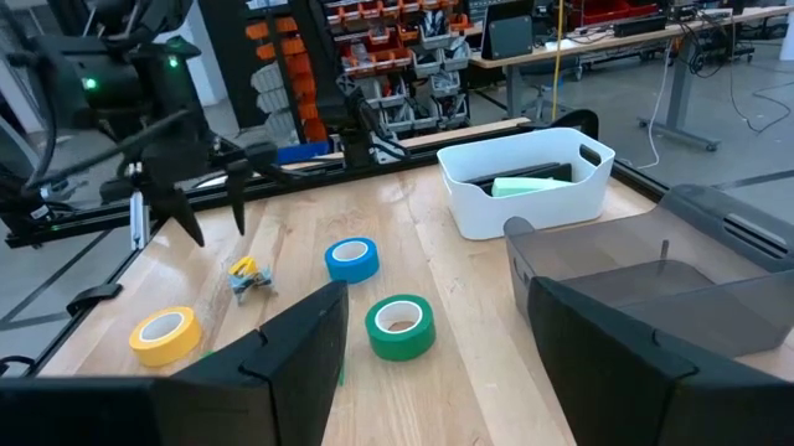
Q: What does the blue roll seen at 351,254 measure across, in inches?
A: Width-wise, the blue roll seen at 351,254 comes in at 2.3 inches.
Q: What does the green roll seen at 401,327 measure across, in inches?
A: Width-wise, the green roll seen at 401,327 comes in at 2.3 inches.
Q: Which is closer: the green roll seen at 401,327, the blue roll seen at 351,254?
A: Comparing the green roll seen at 401,327 and the blue roll seen at 351,254, the smaller distance from the camera belongs to the green roll.
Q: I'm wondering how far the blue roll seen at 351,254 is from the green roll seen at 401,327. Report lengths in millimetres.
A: In the real scene, the green roll seen at 401,327 and the blue roll seen at 351,254 are separated by 146 millimetres, point to point.
